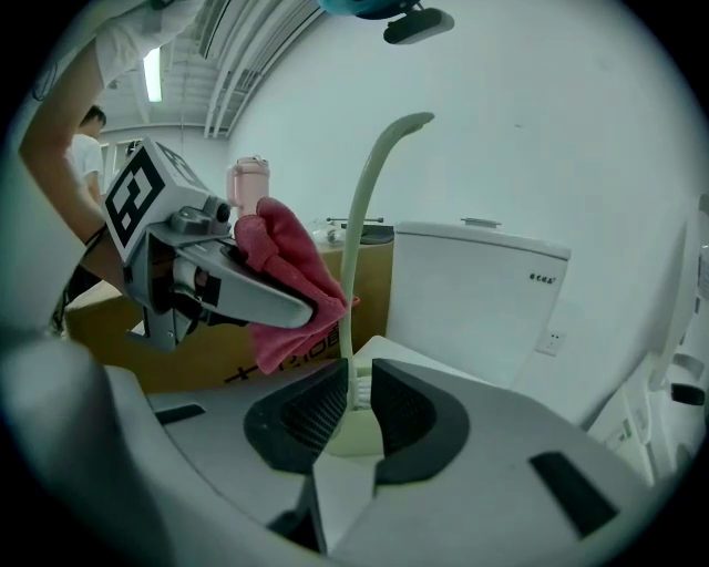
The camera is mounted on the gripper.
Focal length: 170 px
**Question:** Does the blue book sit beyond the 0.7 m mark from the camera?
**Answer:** This image doesn't seem to have a blue book in it.

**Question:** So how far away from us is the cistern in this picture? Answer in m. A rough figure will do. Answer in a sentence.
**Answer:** I'd estimate 0.29 m.

